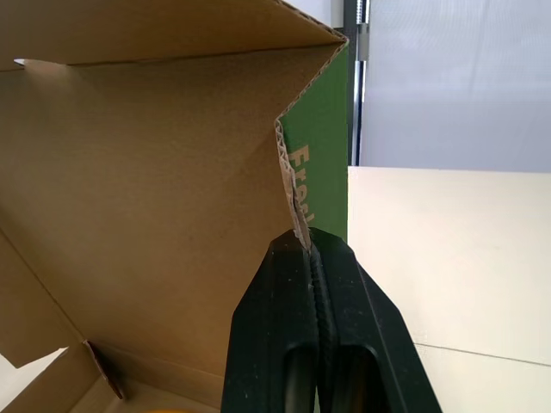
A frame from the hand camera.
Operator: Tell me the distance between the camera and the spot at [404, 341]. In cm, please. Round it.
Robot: 6
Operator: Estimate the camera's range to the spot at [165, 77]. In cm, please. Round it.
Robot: 11
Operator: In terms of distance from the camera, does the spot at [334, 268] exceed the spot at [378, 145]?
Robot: no
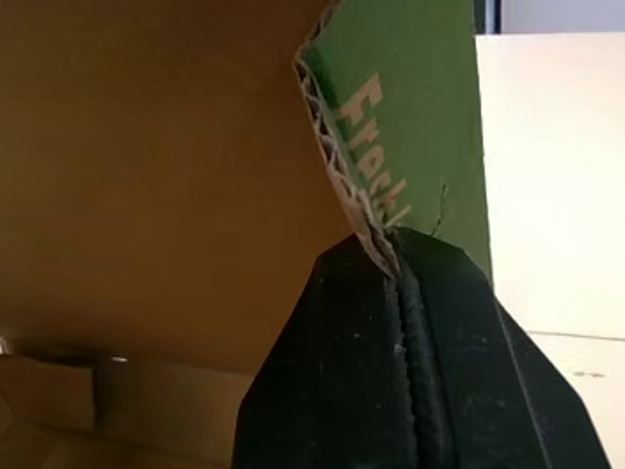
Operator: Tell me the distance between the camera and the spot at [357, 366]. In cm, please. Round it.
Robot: 7
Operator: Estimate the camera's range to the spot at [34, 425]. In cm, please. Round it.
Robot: 31
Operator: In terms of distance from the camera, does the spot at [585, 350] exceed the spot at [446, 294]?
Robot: yes
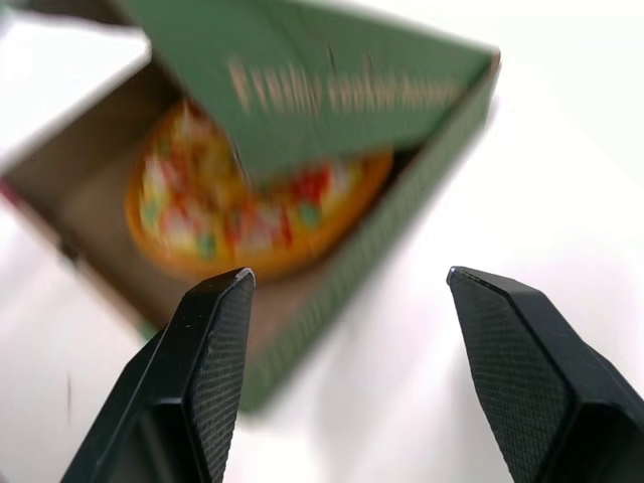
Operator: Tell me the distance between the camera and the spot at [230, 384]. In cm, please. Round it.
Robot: 8
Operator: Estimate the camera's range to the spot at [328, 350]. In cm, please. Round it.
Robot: 18
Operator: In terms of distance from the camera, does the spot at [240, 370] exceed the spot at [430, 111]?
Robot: no
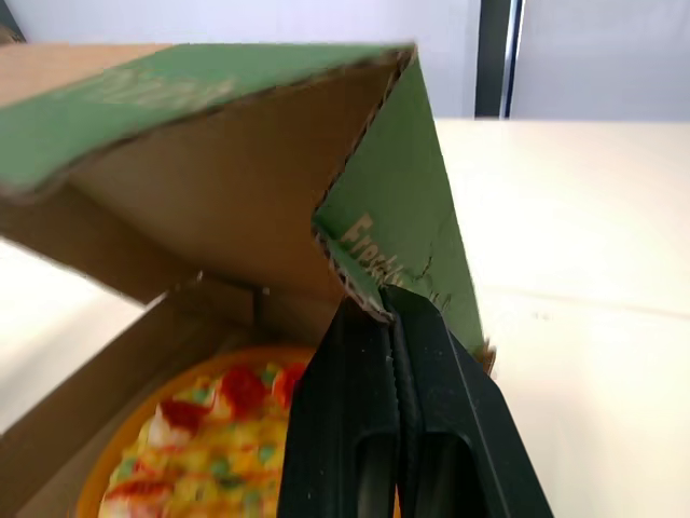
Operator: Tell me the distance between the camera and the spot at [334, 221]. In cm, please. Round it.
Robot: 7
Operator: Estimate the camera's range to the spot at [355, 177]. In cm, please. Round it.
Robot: 7
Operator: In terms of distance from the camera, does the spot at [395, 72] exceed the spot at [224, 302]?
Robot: no
